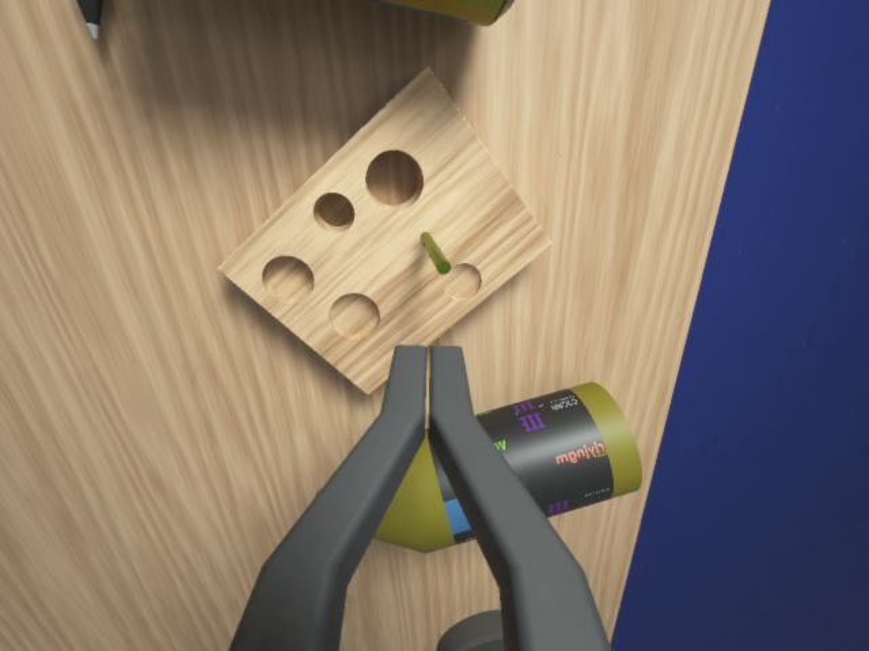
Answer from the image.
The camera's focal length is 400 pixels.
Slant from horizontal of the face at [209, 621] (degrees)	0
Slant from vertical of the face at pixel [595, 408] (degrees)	16
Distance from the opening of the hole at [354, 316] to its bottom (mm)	5
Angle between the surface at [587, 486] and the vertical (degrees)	84
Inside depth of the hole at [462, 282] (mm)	3
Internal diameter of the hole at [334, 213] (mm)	17
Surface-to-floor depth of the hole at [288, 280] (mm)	8
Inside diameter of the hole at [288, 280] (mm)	22
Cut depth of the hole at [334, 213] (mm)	16
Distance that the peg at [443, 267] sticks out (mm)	48
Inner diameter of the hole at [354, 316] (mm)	24
